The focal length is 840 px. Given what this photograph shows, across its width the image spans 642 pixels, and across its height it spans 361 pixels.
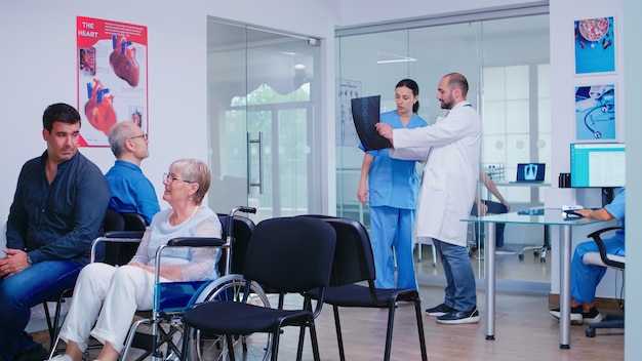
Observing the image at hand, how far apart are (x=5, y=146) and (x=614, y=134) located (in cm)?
372

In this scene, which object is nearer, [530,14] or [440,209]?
[440,209]

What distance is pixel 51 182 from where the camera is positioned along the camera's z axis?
413 cm

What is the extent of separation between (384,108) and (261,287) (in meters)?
3.48

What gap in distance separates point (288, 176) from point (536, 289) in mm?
2099

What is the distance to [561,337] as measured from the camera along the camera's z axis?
442 centimetres

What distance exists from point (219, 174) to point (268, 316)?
3.04 meters

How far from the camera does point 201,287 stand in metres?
3.53

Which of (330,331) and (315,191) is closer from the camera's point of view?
(330,331)

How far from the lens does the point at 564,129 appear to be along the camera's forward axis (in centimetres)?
560

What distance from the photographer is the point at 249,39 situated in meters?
6.25

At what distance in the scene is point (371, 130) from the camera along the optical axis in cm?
537

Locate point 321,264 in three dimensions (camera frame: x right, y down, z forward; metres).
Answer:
(0.00, 0.33, 3.28)

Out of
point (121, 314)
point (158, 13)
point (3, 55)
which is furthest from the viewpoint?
point (158, 13)

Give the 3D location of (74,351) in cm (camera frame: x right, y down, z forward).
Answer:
(-102, 70, 347)

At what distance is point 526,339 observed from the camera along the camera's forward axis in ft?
15.2

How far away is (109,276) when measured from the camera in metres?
3.60

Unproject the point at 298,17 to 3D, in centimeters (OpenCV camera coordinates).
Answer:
(-17, -128, 663)

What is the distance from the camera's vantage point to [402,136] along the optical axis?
525 cm

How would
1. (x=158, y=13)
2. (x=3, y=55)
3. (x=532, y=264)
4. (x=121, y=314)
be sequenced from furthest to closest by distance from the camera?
(x=532, y=264), (x=158, y=13), (x=3, y=55), (x=121, y=314)

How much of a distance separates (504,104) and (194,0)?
247 cm

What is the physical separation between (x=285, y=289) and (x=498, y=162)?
347cm

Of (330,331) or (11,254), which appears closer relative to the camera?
(11,254)
